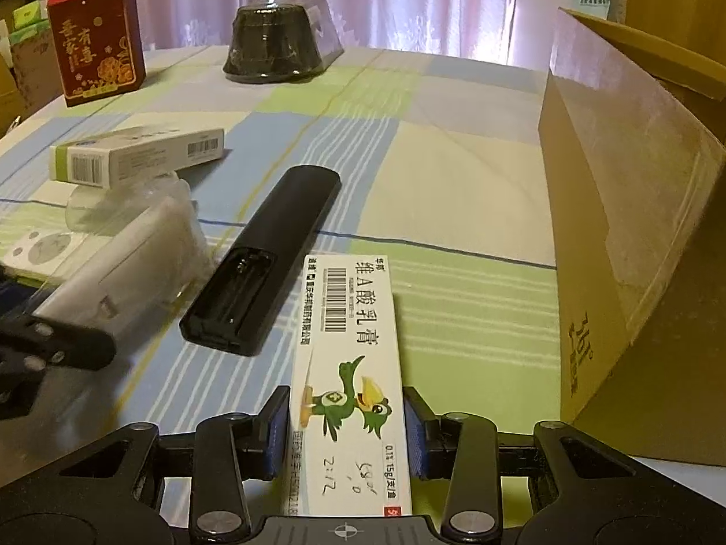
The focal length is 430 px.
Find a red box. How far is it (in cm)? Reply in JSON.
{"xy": [95, 44], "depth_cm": 39.8}
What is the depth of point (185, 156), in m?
0.278
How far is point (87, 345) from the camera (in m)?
0.149
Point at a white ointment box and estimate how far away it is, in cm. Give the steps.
Pixel: (349, 356)
Edge pixels: (291, 384), (403, 387)
Size in pixels = sqrt((403 - 291)^2 + (387 - 384)^2) = 112 px
Actual size: about 3.5 cm
Distance = focal length * actual size / size in pixels = 430 * 3.5 / 112 = 13.4 cm
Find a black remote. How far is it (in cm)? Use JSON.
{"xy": [266, 264], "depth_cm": 21.4}
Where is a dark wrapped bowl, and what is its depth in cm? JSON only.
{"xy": [277, 44], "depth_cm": 42.8}
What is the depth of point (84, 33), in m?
0.383
